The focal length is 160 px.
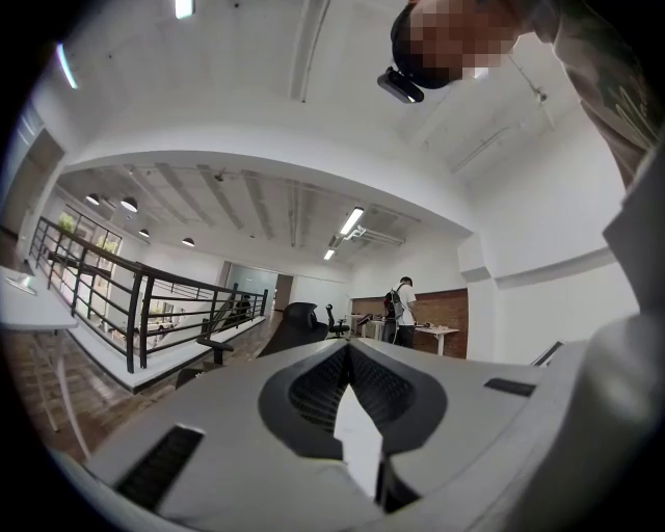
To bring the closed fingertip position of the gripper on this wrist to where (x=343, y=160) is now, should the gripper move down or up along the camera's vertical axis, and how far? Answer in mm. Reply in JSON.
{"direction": "up", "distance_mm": 988}

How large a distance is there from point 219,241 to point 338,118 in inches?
217.18

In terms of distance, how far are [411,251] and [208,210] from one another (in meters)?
6.005

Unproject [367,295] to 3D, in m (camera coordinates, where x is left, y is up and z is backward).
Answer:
(-0.830, -1.007, -4.697)

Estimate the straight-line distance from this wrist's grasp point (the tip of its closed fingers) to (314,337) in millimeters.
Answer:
791

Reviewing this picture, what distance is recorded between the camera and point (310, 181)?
1310 mm

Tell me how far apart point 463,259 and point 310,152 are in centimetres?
223.3

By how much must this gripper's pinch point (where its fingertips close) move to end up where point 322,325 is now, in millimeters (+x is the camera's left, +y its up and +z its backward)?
(108, -308, -747)

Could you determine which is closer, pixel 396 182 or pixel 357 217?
pixel 396 182

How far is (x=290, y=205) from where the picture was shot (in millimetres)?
3483

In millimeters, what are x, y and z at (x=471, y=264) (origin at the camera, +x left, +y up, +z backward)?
(-1689, -22, -1681)

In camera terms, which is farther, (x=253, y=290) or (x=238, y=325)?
(x=253, y=290)

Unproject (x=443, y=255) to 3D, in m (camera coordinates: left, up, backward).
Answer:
(-1.795, 0.134, -2.453)

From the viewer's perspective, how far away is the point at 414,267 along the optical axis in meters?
3.107

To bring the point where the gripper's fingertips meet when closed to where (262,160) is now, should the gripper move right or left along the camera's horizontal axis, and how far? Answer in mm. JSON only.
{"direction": "left", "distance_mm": 655}

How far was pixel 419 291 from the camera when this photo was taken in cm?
283.3

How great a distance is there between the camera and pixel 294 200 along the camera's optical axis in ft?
10.804

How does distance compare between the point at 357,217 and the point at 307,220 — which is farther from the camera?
the point at 307,220

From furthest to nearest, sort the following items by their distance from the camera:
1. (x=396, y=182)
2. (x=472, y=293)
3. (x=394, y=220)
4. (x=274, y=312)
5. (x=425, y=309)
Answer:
(x=274, y=312)
(x=394, y=220)
(x=425, y=309)
(x=472, y=293)
(x=396, y=182)

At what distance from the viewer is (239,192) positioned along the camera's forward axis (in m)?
3.372

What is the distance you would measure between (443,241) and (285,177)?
265.6 centimetres

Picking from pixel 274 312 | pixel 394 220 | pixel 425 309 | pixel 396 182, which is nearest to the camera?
pixel 396 182

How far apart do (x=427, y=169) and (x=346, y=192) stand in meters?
1.181

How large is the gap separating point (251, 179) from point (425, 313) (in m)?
4.441

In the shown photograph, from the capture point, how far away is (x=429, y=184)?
1.585 meters

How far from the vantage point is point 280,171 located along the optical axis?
47.82 inches

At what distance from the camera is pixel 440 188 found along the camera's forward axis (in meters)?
1.639
